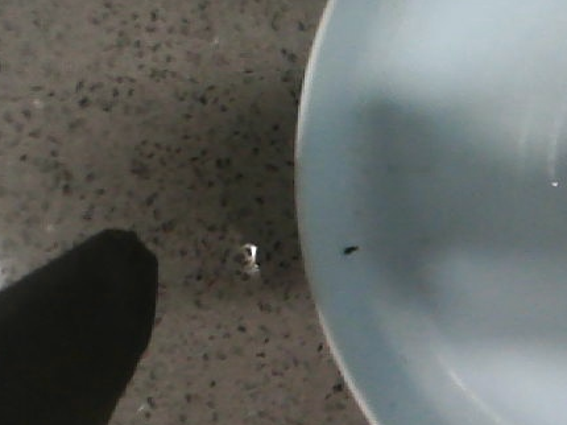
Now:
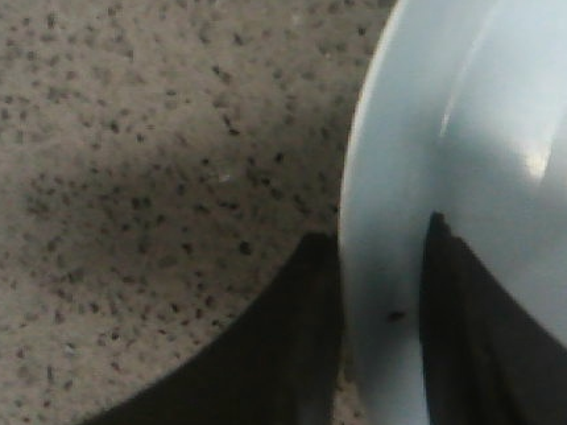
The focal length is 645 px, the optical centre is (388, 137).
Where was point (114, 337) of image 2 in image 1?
[199, 276]
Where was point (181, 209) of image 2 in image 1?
[255, 167]
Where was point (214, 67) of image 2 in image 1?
[282, 49]
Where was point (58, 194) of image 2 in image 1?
[156, 157]
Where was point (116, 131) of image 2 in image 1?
[204, 103]
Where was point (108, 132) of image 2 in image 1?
[197, 104]
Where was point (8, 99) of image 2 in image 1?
[118, 79]
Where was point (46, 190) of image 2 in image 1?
[147, 153]
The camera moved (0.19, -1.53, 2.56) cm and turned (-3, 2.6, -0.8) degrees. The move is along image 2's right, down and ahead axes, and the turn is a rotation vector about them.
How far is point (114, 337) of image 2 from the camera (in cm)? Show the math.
Match in image 1: (199, 276)
Lens distortion: small
With the camera's turn undone = (199, 276) rotated by (3, -2.6, 0.8) degrees = (167, 240)
Parallax in y = 240 - 337 = -97 px
Pixels from centre = 240 - 137 = 103 px
Depth = (focal length · move down - pixels from centre · move ahead) / parallax = (645 · (-1.53) - 103 · 2.56) / (-97) = (-986.85 - 263.68) / (-97) = -1250.53 / (-97) = 12.9 cm
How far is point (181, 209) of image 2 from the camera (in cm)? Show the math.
Match in image 1: (255, 167)
Lens distortion: small
With the camera's turn undone = (255, 167) rotated by (3, -2.6, 0.8) degrees = (224, 131)
Parallax in y = 131 - 209 = -78 px
Pixels from centre = 131 - 137 = -6 px
Depth = (focal length · move down - pixels from centre · move ahead) / parallax = (645 · (-1.53) - (-6) · 2.56) / (-78) = (-986.85 - (-15.36)) / (-78) = -971.49 / (-78) = 12.5 cm
